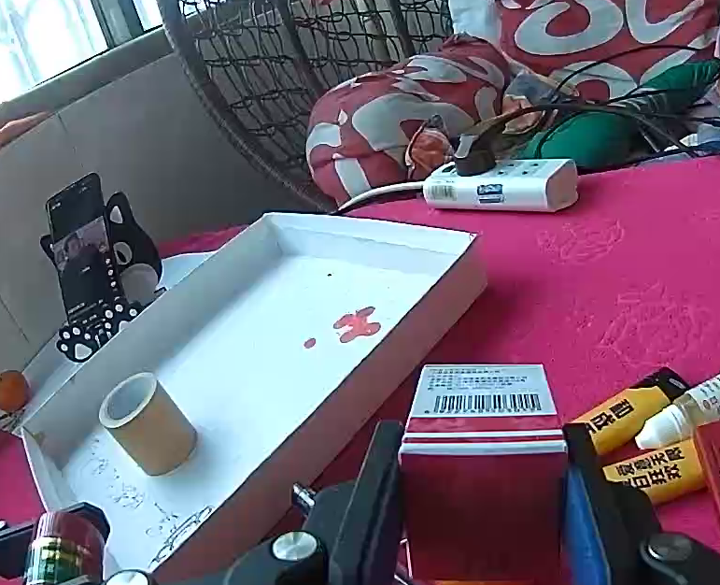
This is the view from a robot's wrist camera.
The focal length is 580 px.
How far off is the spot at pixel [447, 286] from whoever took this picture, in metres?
0.347
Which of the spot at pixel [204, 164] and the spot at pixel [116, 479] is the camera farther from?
spot at pixel [204, 164]
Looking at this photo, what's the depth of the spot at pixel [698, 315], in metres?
0.272
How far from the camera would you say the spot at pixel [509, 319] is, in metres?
0.344
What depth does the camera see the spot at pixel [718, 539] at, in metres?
0.172
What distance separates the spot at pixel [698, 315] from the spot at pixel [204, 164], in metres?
0.776
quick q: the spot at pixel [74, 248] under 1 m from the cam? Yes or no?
Yes.
